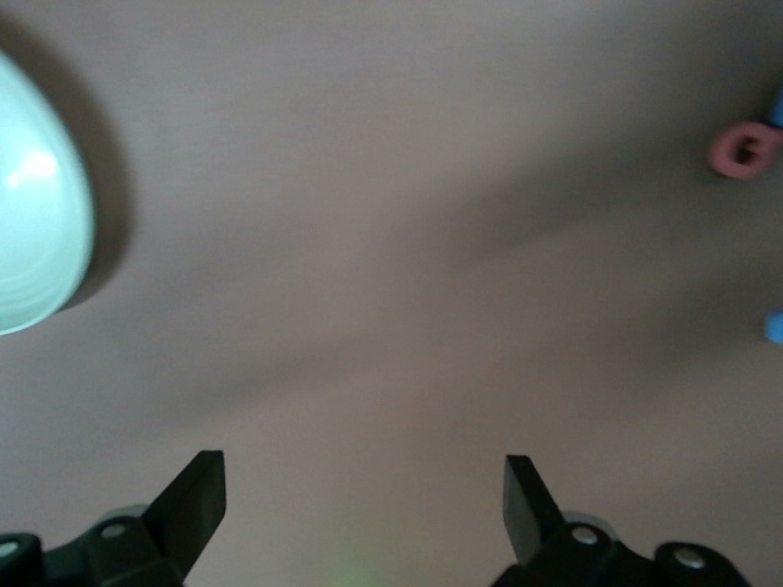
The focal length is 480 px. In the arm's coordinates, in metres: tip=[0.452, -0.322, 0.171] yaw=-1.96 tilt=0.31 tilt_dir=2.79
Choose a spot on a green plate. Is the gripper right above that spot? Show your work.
Green plate: pixel (47, 225)
Going straight down, the gripper lands at: (376, 289)
Error right in the picture ≈ -0.206 m
Error up in the picture ≈ 0.053 m
Picture right, in the arm's axes = (cos(yaw), sin(yaw)) = (cos(-1.96), sin(-1.96)) = (-0.379, -0.925)
Picture up, in the arm's axes = (-sin(yaw), cos(yaw)) = (0.925, -0.379)
Move = error right × picture right + error up × picture up = -0.206 × (-0.379, -0.925) + 0.053 × (0.925, -0.379) = (0.127, 0.170) m
Goal = tip + move = (0.452, -0.322) + (0.127, 0.170) = (0.579, -0.152) m
Length of the move = √(0.127² + 0.170²) = 0.212 m
Lined up (within 0.02 m)? 0.212 ≥ 0.02, so no
